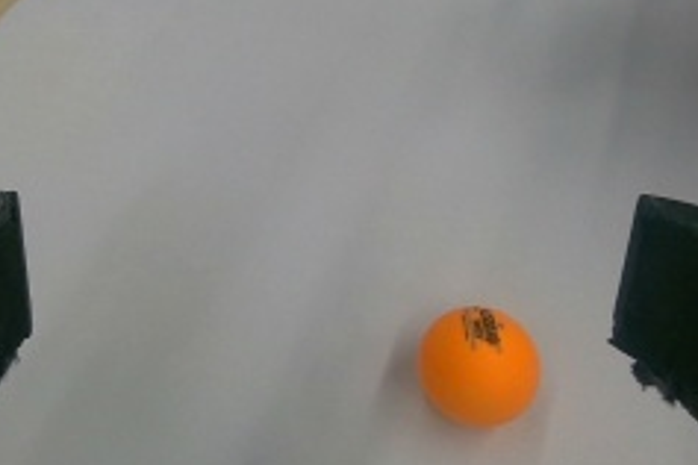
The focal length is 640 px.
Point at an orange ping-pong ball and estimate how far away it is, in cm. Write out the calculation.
Pixel: (478, 363)
Edge pixels: (419, 366), (540, 366)
Span in the image = 540 - 419 = 121 px
True span ~ 3.9 cm
Depth = focal length * true span / span in the image = 640 * 3.9 / 121 = 20.6 cm
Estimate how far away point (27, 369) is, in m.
0.26
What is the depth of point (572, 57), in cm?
32.9
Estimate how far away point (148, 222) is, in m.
0.30
